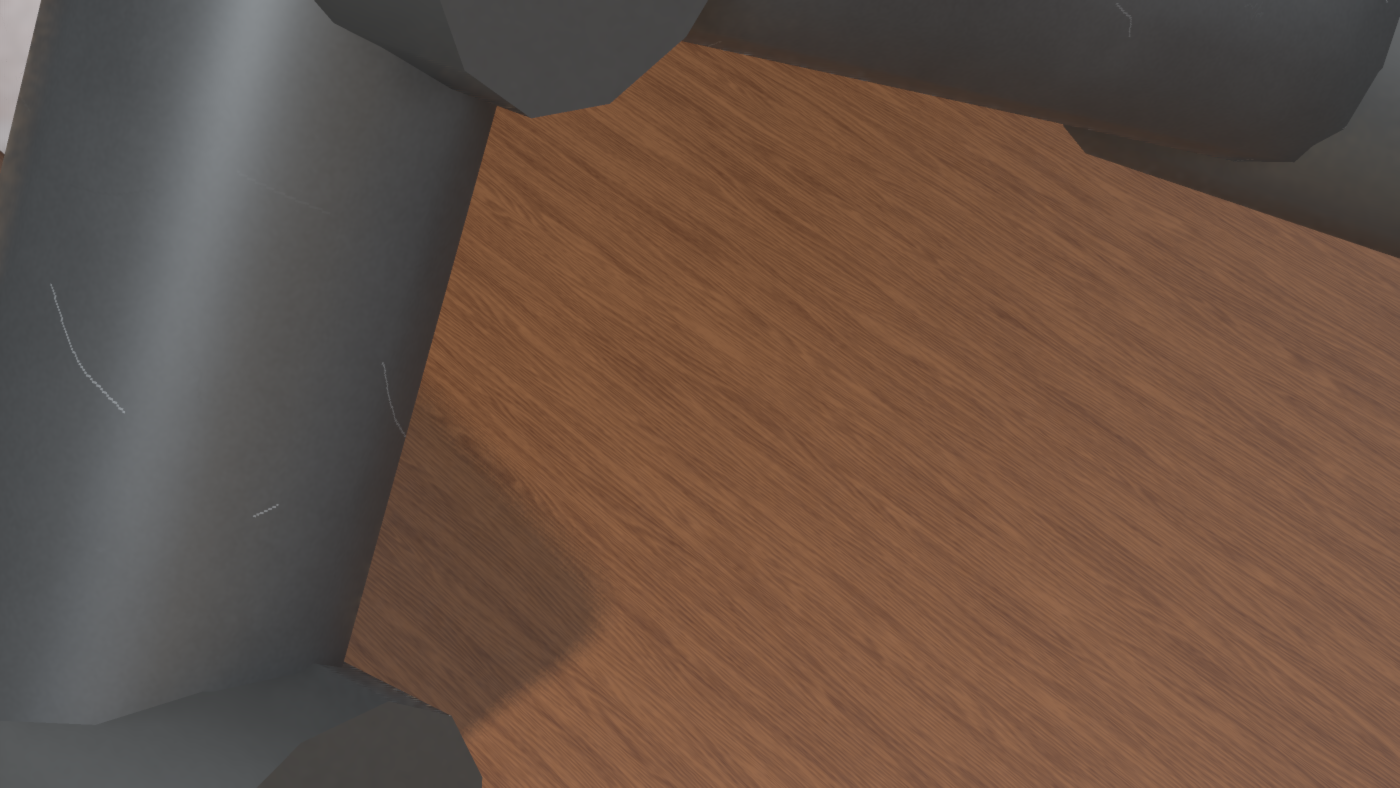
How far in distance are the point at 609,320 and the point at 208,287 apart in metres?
1.83

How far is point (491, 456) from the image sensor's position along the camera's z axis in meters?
2.02

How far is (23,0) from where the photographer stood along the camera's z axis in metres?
2.11

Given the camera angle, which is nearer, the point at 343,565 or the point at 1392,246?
the point at 343,565

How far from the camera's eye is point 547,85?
30.9cm

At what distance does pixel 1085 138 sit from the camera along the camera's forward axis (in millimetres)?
499

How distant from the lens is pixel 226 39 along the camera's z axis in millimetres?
301

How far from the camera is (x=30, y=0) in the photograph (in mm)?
2096

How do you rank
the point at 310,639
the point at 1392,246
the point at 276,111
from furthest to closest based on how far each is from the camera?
the point at 1392,246, the point at 310,639, the point at 276,111

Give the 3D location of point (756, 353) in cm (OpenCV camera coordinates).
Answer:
(4.6, -3.3, 209.8)

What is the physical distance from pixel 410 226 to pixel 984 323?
1.82m

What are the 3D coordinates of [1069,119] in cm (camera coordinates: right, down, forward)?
(6.2, -4.6, 43.1)

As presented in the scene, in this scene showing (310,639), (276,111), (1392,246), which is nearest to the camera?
(276,111)

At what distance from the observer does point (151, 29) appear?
11.90 inches

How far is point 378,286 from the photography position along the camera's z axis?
31.7 cm

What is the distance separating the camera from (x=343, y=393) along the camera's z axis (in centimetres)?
31.9

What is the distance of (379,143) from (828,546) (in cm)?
163.0

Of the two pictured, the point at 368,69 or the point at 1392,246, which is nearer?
the point at 368,69

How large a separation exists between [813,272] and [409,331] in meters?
1.85

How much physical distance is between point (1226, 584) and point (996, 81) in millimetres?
1530

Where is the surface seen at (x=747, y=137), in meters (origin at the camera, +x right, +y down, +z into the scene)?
(0.043, -0.233, 2.325)

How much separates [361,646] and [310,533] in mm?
1569

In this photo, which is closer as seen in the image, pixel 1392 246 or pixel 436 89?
pixel 436 89
